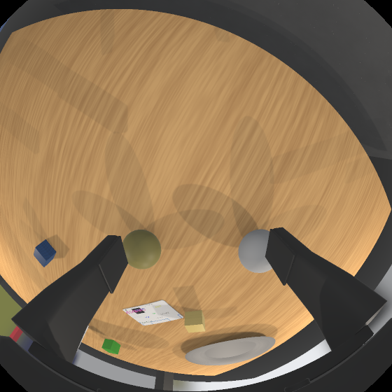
[request] How much up-down offset separates the card from the TCP's approach line in the tool frame? Round it.
[reply] Target offset 17 cm down.
[request] How much up-down offset separates the ball at pixel x=141, y=249 from the TCP's approach line in the tool frame? Round it.
[reply] Target offset 2 cm down.
[request] How much up-down offset separates the block at pixel x=111, y=345 from the TCP's approach line in the tool frame? Round it.
[reply] Target offset 34 cm down.
[request] How much up-down offset separates the cube at pixel x=194, y=321 from the TCP's approach line in the tool frame? Round it.
[reply] Target offset 16 cm down.
[request] How much up-down offset separates the plate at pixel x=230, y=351 from the TCP's approach line in the tool frame? Round it.
[reply] Target offset 36 cm down.
[request] if the hand moves 1 cm straight ahead, does it still fall short of the ball at pixel x=141, y=249
[reply] yes
